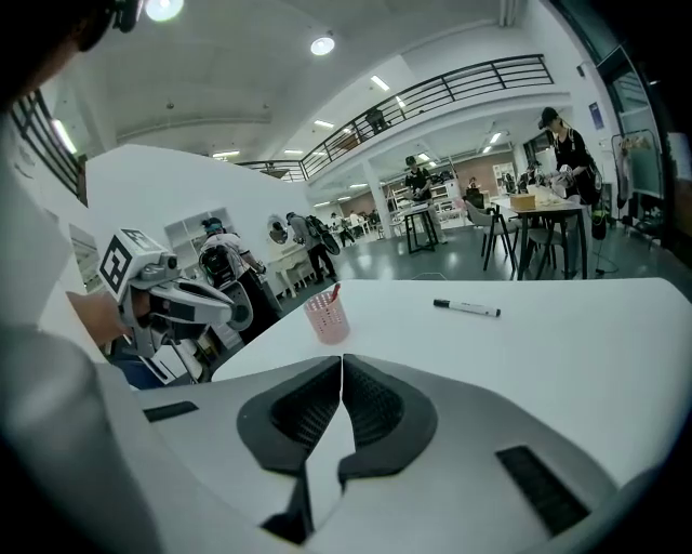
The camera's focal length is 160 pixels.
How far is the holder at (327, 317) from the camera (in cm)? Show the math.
Physical span ≈ 8.0 cm
Edge pixels: (313, 326), (343, 311)
Span in pixels = sqrt((343 - 313)^2 + (326 - 311)^2) = 34 px
Depth = focal length * physical span / span in pixels = 160 * 8.0 / 34 = 37.6 cm
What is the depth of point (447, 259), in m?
2.26
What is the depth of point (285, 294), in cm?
311.3
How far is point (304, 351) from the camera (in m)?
0.38
